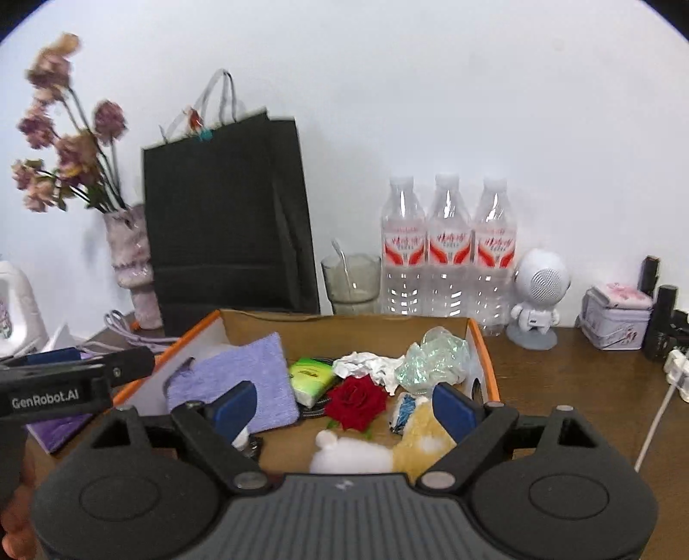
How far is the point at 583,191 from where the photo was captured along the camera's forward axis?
0.352 metres

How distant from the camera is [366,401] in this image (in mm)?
298

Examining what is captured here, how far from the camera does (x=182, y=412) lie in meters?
0.083

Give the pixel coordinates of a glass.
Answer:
(352, 279)

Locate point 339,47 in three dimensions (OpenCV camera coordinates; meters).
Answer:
(-0.011, -0.387, 0.354)

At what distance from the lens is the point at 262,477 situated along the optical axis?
0.057m

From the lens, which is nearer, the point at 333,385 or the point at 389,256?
the point at 333,385

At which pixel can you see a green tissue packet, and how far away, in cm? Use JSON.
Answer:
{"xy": [310, 379], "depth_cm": 32.6}

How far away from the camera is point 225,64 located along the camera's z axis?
0.396m

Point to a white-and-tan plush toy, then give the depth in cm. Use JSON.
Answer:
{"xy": [385, 452], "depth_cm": 21.6}

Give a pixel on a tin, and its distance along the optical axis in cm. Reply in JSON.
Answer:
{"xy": [615, 319], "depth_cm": 34.1}

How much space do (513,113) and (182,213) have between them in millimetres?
494

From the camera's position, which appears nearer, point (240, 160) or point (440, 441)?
point (440, 441)

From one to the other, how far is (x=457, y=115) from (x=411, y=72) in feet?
0.297

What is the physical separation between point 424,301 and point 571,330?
0.852 feet

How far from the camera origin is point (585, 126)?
0.308 m

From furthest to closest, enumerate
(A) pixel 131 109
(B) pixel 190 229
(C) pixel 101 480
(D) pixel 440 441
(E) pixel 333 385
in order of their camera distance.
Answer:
(A) pixel 131 109
(B) pixel 190 229
(E) pixel 333 385
(D) pixel 440 441
(C) pixel 101 480

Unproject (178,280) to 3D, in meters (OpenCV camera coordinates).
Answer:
(-0.263, -0.047, 0.452)

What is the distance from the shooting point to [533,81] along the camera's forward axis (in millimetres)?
306

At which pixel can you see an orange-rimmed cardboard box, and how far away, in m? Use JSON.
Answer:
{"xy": [479, 345], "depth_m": 0.292}

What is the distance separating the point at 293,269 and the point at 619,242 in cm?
50.7

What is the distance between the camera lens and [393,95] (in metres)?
0.373

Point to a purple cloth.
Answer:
(254, 379)
